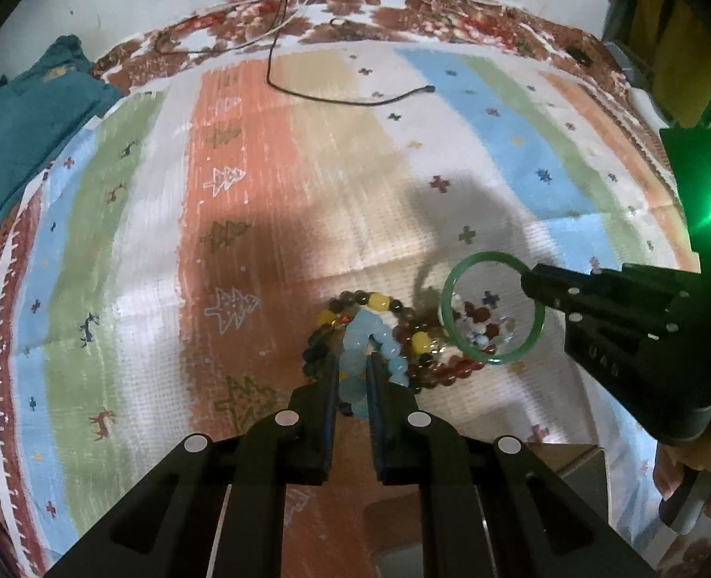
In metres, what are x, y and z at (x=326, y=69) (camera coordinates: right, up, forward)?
(-0.040, 0.308, 0.327)

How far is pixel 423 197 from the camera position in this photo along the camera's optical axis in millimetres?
239

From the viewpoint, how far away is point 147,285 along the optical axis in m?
0.192

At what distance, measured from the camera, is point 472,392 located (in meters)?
0.183

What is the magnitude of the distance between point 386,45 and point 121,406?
604mm

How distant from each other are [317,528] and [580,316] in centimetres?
18.7

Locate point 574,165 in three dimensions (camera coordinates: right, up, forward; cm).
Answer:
(29.1, 16.4, 28.6)

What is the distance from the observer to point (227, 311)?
7.62 inches

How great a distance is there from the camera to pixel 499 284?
21.3 centimetres

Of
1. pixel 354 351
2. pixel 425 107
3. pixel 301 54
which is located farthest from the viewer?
pixel 301 54

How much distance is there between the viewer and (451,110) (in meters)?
0.300

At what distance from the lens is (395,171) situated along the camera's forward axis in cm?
25.0

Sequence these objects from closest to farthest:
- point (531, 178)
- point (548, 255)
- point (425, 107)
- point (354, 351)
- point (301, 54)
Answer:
point (354, 351), point (548, 255), point (531, 178), point (425, 107), point (301, 54)

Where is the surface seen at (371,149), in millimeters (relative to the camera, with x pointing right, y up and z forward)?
(16, 135, 262)

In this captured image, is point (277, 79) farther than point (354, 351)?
Yes

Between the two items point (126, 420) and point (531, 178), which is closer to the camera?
point (126, 420)

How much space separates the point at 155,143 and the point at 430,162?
0.317 metres

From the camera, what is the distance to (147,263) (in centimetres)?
20.0

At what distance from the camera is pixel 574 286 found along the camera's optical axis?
0.128 metres

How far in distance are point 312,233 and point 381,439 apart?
0.175 metres

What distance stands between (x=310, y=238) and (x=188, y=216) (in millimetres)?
114

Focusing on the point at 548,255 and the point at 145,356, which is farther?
the point at 548,255
